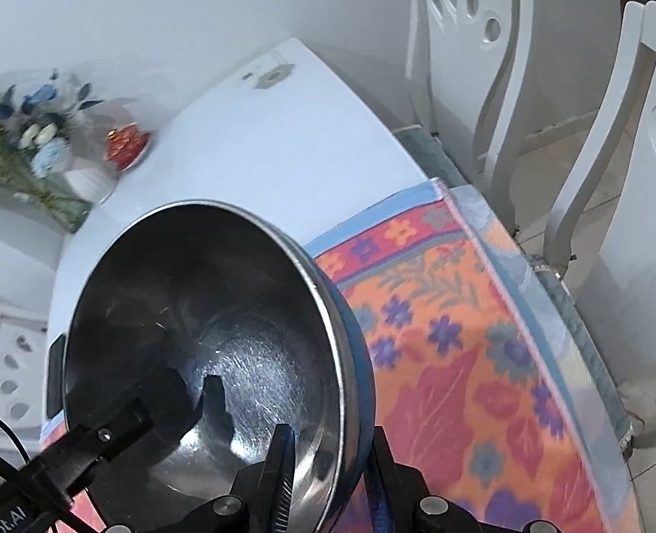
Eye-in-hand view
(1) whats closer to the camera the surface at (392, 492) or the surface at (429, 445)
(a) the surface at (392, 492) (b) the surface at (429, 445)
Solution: a
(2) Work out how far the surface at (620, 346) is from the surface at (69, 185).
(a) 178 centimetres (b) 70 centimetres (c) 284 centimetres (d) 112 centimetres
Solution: d
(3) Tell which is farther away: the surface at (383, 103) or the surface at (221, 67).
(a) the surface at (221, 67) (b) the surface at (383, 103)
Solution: b
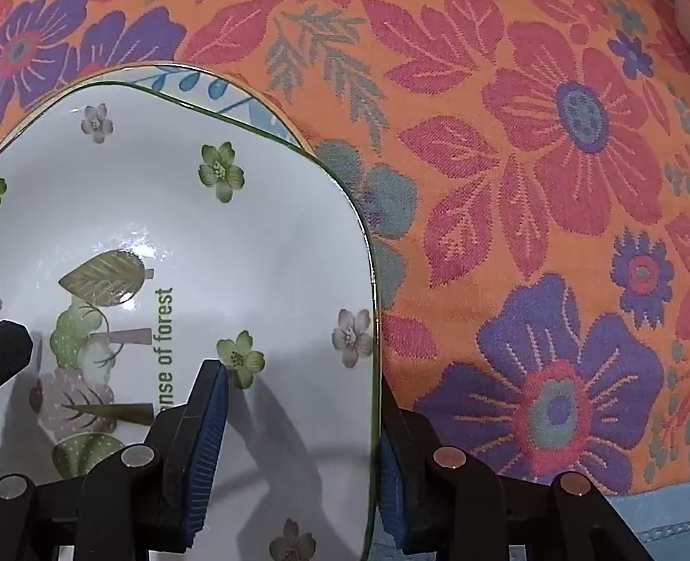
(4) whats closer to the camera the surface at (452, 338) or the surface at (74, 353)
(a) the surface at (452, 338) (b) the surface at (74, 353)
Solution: b
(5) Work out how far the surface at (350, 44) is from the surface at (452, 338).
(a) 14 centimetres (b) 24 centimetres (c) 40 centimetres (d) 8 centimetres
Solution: a
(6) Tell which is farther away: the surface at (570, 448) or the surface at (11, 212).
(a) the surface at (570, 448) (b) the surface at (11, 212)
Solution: a
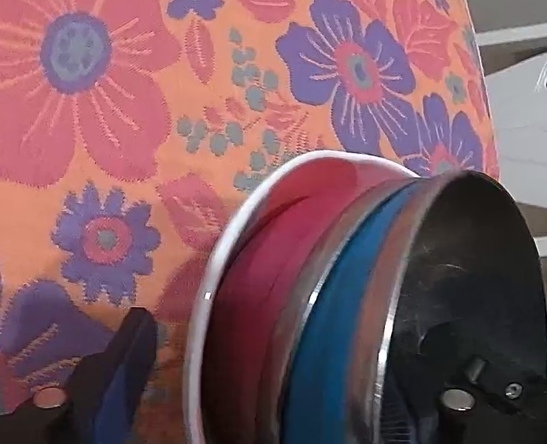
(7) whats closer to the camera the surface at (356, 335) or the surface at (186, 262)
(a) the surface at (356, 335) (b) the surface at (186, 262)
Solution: a
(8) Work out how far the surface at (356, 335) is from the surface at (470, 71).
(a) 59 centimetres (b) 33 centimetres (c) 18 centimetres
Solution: b
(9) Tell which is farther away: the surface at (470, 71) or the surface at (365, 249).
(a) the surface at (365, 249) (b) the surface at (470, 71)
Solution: b
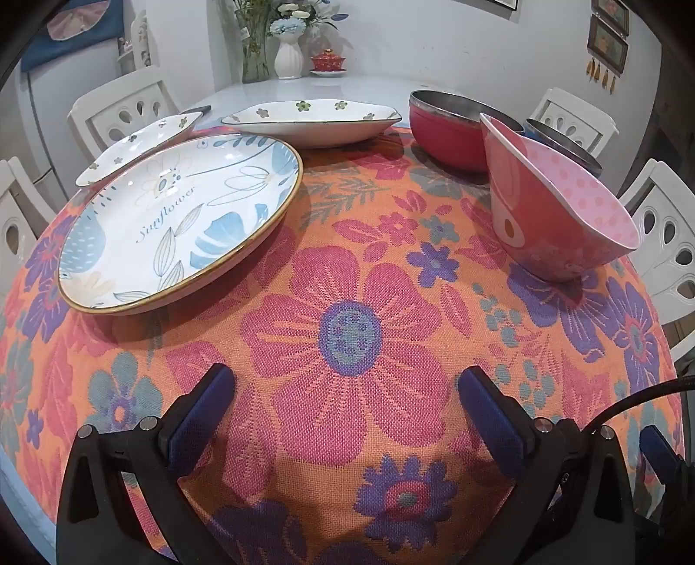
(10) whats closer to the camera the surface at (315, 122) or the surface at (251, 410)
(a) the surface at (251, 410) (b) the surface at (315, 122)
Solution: a
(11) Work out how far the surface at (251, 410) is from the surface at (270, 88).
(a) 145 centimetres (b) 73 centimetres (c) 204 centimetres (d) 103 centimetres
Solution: b
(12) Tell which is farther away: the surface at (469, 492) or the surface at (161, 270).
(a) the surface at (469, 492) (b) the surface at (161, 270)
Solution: b
